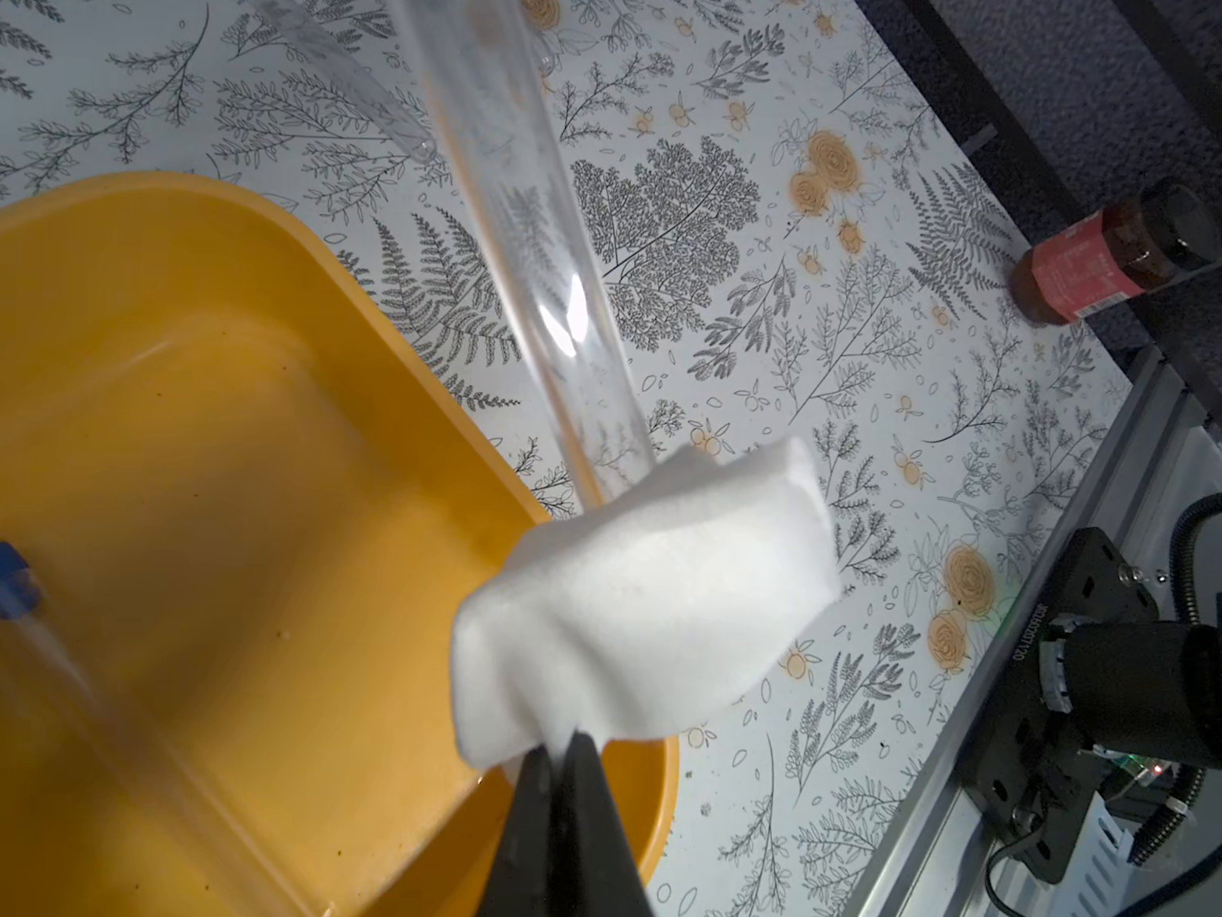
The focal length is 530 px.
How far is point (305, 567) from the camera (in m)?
0.197
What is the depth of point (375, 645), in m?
0.199
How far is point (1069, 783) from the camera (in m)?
0.278
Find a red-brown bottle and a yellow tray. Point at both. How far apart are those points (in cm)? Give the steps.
Red-brown bottle: at (1151, 238), depth ~ 32.2 cm
Yellow tray: at (117, 379), depth ~ 19.1 cm
Gap in the image plane ~ 53.0 cm
Depth gap = 32.2 - 19.1 = 13.1 cm
Straight-line distance = sqrt(gap in the image plane**2 + depth gap**2) = sqrt(53.0**2 + 13.1**2) = 54.6 cm
